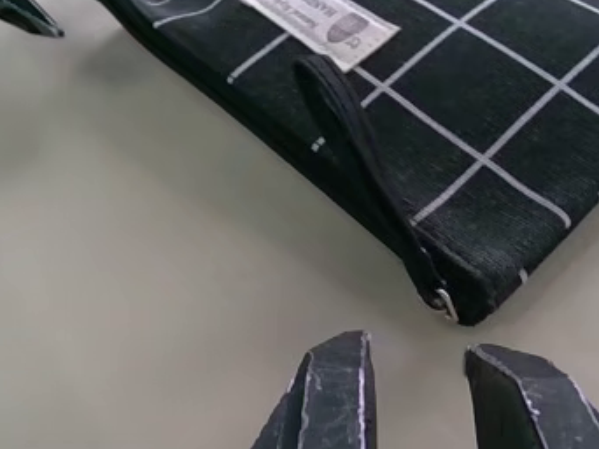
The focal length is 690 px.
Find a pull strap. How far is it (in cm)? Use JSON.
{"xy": [333, 106], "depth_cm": 18.7}
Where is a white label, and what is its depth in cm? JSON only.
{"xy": [323, 18], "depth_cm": 25.8}
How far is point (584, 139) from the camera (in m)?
0.209
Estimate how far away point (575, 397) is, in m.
0.075
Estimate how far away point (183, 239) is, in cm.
22.7
